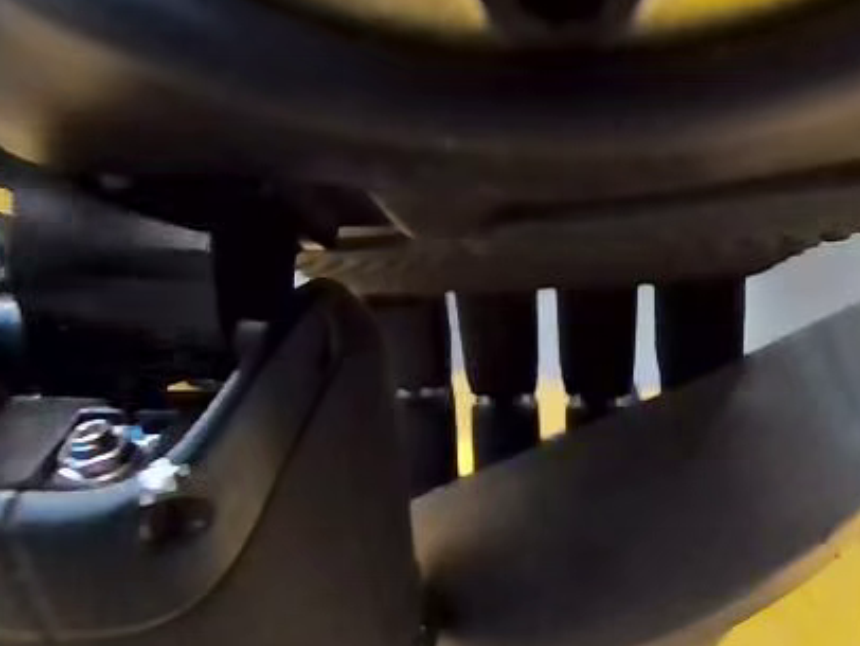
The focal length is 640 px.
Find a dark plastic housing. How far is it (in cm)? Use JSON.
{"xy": [733, 467], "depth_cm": 10.0}
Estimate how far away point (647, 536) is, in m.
0.088
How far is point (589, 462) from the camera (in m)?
0.095
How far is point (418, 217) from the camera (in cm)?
6.1
